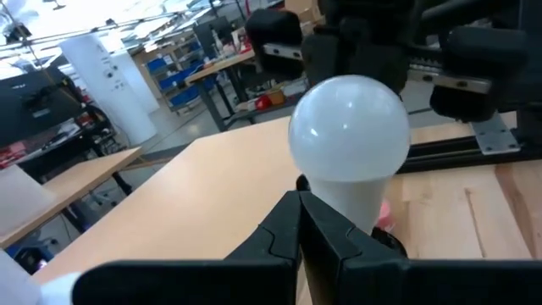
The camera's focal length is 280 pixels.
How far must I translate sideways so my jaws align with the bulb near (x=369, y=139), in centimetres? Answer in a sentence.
The arm's lateral step to align the jaws with the bulb near (x=369, y=139) is 3.0 cm right.
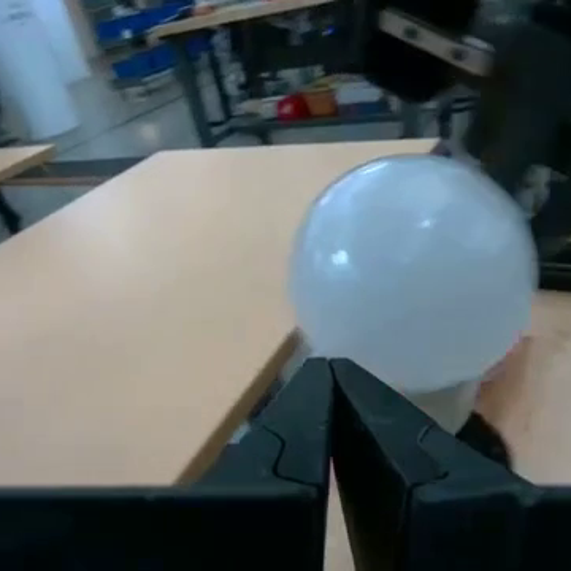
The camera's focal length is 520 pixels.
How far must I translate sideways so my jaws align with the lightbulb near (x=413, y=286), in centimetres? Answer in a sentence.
The arm's lateral step to align the jaws with the lightbulb near (x=413, y=286) is 2.3 cm right.
